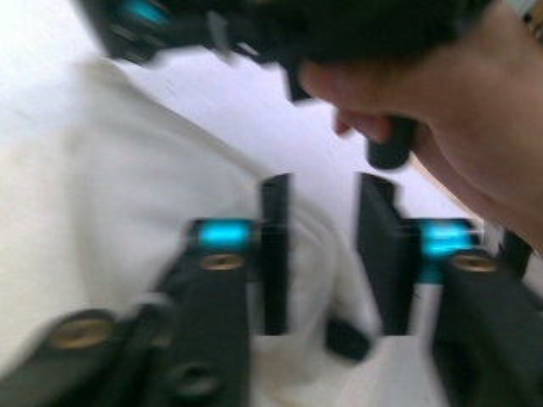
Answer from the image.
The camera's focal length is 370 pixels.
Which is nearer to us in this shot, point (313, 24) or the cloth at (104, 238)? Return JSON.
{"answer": "point (313, 24)"}
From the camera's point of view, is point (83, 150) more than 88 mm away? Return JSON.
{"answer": true}
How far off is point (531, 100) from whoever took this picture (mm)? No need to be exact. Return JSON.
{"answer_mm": 113}
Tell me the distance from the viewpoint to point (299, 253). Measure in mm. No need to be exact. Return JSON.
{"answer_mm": 204}
